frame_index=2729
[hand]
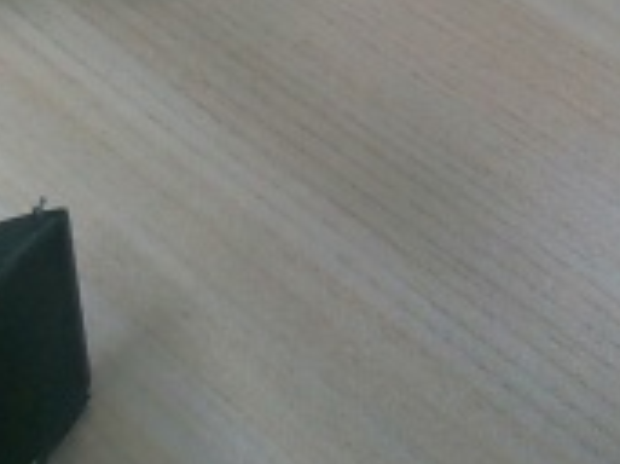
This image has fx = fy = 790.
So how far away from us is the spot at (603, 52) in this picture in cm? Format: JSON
{"value_cm": 11.4}
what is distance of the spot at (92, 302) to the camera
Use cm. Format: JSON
{"value_cm": 10.6}
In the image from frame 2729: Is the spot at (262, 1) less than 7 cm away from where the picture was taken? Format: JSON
{"value": false}
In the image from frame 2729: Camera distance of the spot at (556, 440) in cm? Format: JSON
{"value_cm": 9.3}
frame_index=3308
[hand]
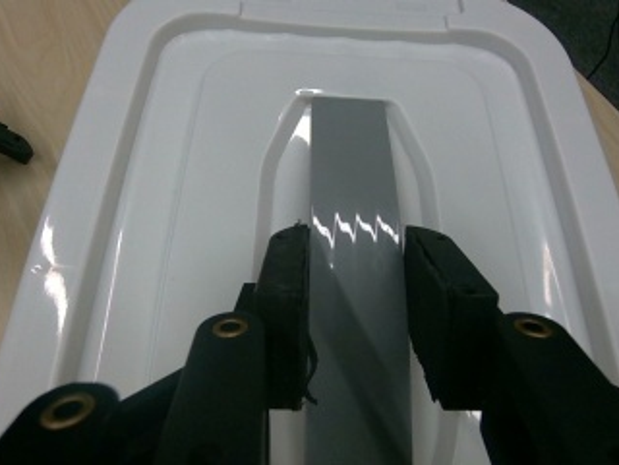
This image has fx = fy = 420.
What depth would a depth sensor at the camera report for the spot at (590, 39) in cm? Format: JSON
{"value_cm": 120.9}
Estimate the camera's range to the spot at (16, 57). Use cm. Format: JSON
{"value_cm": 31.3}
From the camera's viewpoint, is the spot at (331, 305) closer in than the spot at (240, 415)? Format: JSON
{"value": false}
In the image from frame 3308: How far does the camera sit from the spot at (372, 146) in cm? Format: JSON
{"value_cm": 11.3}
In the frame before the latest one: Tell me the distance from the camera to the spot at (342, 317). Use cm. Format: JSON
{"value_cm": 10.2}
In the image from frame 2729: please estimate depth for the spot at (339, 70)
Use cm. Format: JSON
{"value_cm": 11.7}
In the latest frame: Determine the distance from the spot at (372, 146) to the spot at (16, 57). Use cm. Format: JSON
{"value_cm": 32.4}
